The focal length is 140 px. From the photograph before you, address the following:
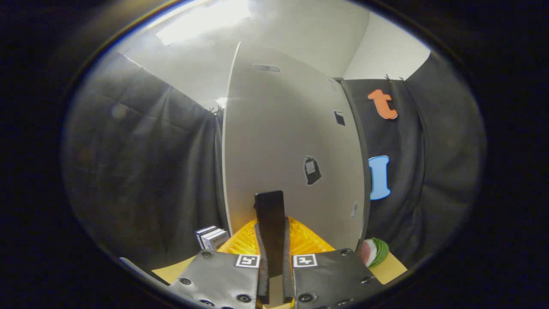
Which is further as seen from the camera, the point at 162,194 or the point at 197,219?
the point at 197,219

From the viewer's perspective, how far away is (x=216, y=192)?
3.005 ft

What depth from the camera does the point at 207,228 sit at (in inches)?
24.02

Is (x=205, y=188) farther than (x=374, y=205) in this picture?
Yes

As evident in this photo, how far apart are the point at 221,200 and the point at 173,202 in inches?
13.86

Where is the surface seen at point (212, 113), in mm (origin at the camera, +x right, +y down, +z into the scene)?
(-593, -490, 1115)

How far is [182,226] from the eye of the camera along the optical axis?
61.3 cm

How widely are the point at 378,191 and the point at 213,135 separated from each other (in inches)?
50.77

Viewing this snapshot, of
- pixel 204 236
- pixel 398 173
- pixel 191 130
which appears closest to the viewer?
pixel 204 236

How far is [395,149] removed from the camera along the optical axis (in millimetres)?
653

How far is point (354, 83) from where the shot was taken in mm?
781

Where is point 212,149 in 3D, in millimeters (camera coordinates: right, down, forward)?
(-506, -90, 1006)

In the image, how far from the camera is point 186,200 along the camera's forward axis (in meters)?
0.719

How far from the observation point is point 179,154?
728mm

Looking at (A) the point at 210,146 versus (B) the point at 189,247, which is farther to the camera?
(A) the point at 210,146

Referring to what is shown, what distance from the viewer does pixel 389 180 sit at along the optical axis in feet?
2.192

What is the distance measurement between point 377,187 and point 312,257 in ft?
2.915

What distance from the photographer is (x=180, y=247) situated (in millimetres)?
533

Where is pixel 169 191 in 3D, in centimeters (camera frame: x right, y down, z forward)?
(-63.3, 20.8, 62.1)

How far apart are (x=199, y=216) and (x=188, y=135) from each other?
63.8cm

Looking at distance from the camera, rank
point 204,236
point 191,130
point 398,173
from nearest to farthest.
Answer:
point 204,236
point 398,173
point 191,130

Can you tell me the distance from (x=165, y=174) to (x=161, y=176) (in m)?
0.034

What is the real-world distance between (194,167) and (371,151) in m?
1.161
